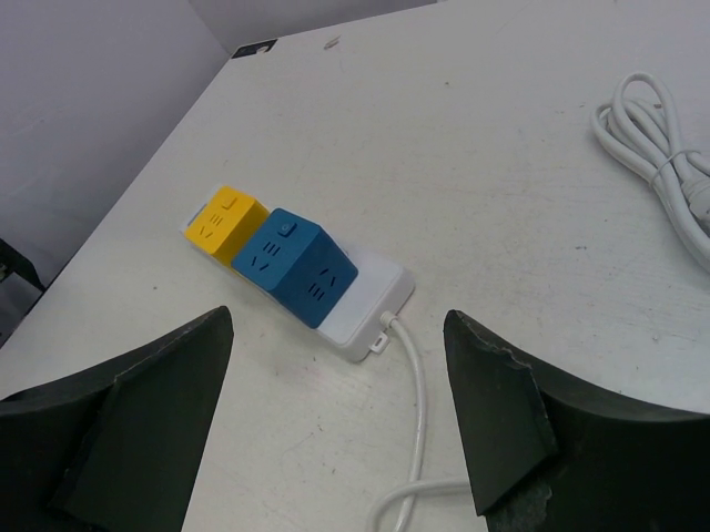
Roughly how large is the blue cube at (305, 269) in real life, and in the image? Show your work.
Real size: about 8.0 cm
Opposite edges: (256, 231), (340, 296)
Size in the image = sqrt((340 - 256)^2 + (296 - 231)^2) = 106 px
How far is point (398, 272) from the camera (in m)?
0.327
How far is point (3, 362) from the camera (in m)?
0.591
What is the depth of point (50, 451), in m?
0.062
